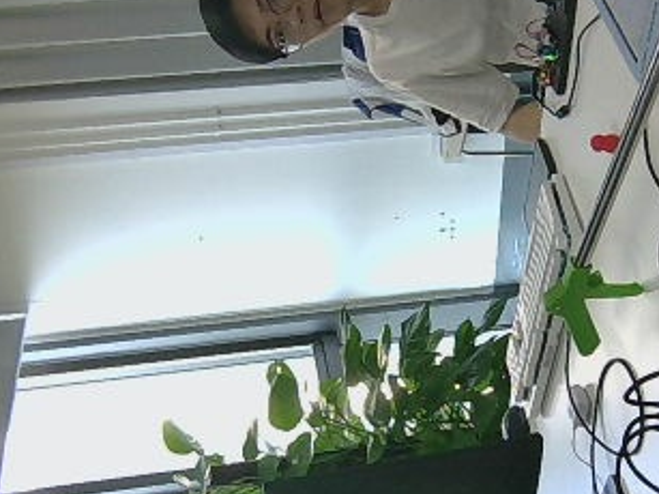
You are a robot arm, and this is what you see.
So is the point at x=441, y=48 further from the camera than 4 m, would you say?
no
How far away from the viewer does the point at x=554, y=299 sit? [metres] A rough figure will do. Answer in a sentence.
The point at x=554, y=299 has a depth from the camera of 1.1 m.
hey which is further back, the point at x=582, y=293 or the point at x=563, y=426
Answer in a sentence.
Of the two, the point at x=582, y=293 and the point at x=563, y=426, the farther is the point at x=563, y=426.
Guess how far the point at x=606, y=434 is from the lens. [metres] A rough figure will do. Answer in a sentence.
The point at x=606, y=434 has a depth from the camera of 1.3 m.
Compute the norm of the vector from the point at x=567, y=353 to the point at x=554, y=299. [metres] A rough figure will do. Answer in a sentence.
The Euclidean distance from the point at x=567, y=353 to the point at x=554, y=299 measures 0.3 m.
